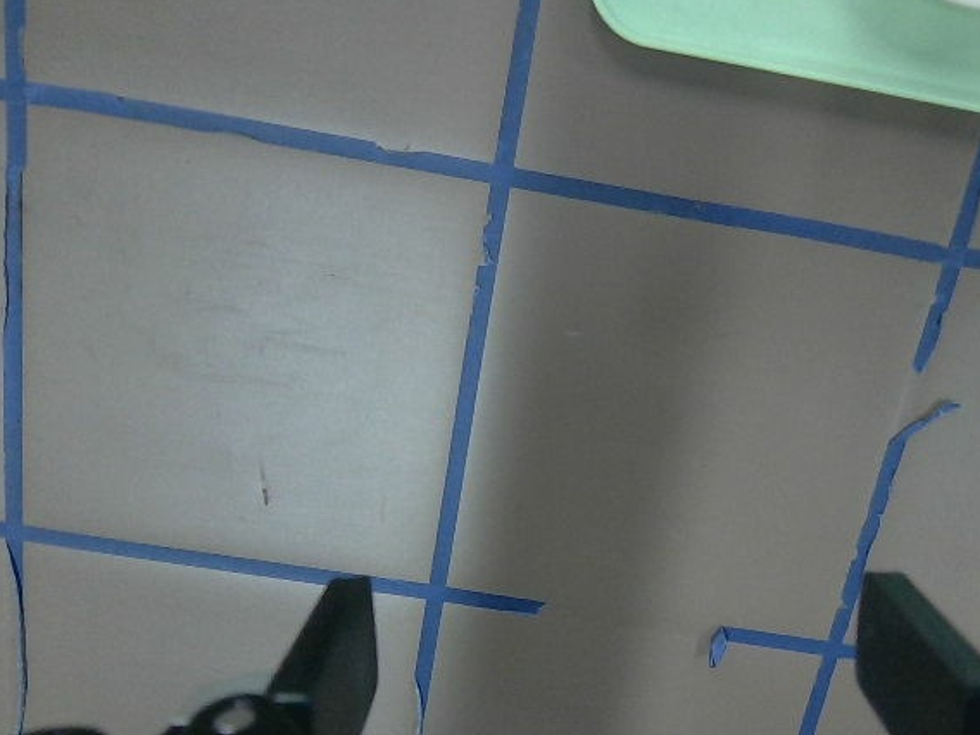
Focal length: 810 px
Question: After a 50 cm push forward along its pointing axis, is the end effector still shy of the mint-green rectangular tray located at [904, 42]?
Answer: no

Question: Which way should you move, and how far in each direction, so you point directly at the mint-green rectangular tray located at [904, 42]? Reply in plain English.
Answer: Pointing the fingers straight at the mint-green rectangular tray located at [904, 42] calls for a shift of 14.9 cm right and 15.9 cm up.

